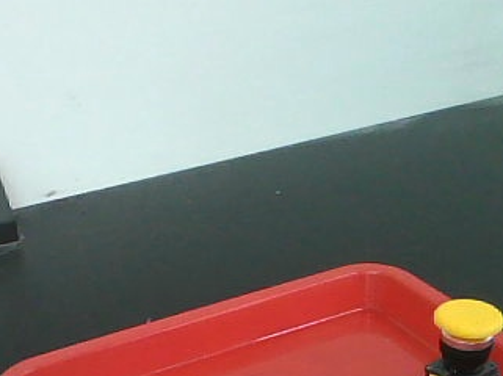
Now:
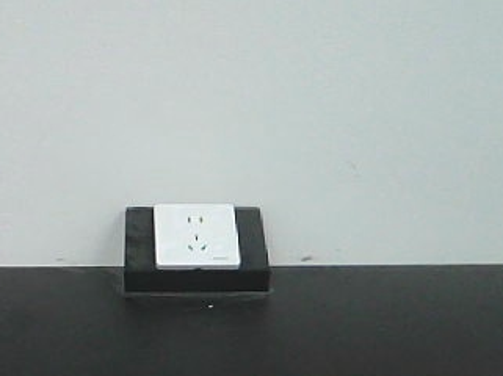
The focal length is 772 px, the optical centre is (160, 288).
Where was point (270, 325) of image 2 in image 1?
[24, 278]
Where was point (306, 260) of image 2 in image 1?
[50, 196]
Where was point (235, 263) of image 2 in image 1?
out of view
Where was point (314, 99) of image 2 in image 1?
[17, 39]
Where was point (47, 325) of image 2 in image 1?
out of view
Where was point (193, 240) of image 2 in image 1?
out of view
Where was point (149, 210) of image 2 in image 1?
out of view
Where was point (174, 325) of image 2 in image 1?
out of view
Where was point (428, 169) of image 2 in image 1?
[141, 88]
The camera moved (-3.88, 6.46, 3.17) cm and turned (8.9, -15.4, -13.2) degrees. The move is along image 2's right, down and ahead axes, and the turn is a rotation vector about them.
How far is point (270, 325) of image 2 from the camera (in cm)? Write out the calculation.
Same point in image 1: (24, 278)
Lens distortion: small
Without the rotation = (24, 278) rotated by (-8.9, 15.4, 13.2) degrees = (223, 391)
Parallax in y = 391 - 325 = 66 px
Pixels from centre = 391 - 288 = 103 px
Depth = (focal length * move down - pixels from centre * move ahead) / parallax = (772 * 6.46 - 103 * 3.17) / 66 = (4987.12 - 326.51) / 66 = 4660.61 / 66 = 70.6 cm
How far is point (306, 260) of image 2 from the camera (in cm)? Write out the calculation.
Same point in image 1: (50, 196)
Lens distortion: small
Without the rotation = (50, 196) rotated by (-8.9, 15.4, 13.2) degrees = (267, 317)
Parallax in y = 317 - 260 = 57 px
Pixels from centre = 317 - 288 = 29 px
Depth = (focal length * move down - pixels from centre * move ahead) / parallax = (772 * 6.46 - 29 * 3.17) / 57 = (4987.12 - 91.93) / 57 = 4895.19 / 57 = 85.9 cm
